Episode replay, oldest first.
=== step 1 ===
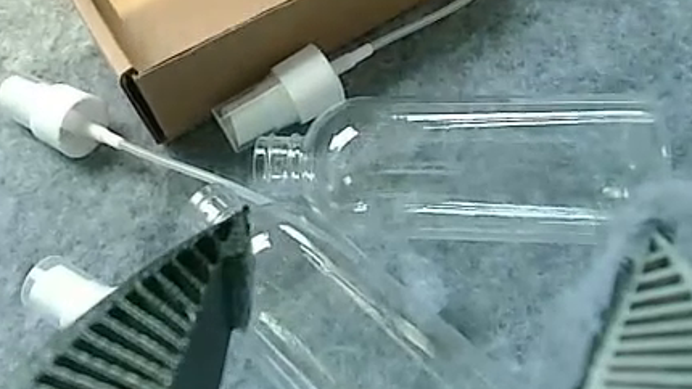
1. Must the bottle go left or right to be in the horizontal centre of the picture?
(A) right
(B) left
(B) left
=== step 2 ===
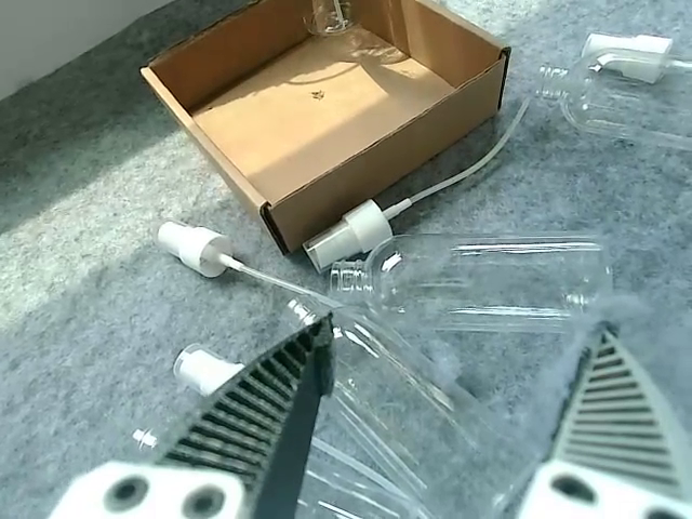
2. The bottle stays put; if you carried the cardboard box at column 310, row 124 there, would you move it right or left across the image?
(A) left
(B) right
(B) right
